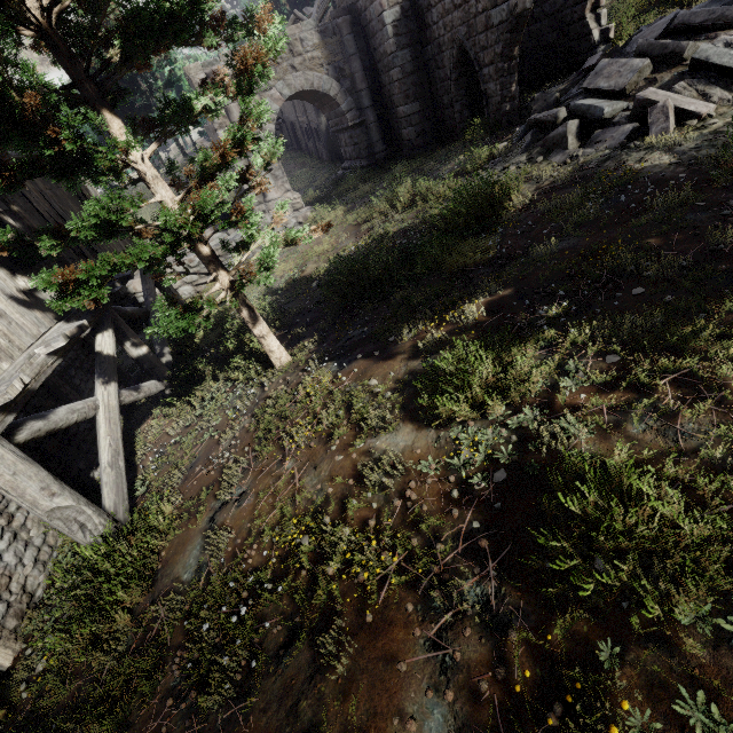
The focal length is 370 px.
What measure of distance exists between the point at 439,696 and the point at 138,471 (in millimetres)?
7641

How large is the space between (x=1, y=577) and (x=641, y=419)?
29.3 ft

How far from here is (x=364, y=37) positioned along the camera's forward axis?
50.1ft

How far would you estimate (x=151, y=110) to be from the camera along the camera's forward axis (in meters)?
39.1

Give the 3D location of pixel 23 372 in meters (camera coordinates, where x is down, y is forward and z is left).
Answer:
(0.08, 4.62, 4.32)

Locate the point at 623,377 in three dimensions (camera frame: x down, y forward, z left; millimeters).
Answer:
(107, 3596, -2523)

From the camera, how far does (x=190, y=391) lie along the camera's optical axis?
28.3 ft

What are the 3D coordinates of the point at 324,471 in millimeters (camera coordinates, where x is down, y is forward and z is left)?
(1302, 4555, 520)

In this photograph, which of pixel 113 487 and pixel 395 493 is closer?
pixel 395 493

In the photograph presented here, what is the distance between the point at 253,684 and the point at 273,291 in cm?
1044

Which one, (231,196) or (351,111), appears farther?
(231,196)

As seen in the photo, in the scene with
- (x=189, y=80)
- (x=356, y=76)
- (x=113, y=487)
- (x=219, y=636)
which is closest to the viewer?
(x=219, y=636)

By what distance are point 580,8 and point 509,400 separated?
14.2m

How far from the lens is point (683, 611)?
2.08 meters

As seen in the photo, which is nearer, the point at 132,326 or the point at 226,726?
the point at 226,726

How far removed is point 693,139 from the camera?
235 inches

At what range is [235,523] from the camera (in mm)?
4691

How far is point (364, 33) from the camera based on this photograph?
15148mm

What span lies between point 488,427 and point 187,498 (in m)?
4.80

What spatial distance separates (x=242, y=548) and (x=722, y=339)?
5292mm

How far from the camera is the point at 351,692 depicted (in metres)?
2.73

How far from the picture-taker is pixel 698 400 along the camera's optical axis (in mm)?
2973

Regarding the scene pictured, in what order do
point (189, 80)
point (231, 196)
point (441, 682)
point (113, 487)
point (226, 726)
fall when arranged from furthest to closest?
point (231, 196) → point (189, 80) → point (113, 487) → point (226, 726) → point (441, 682)
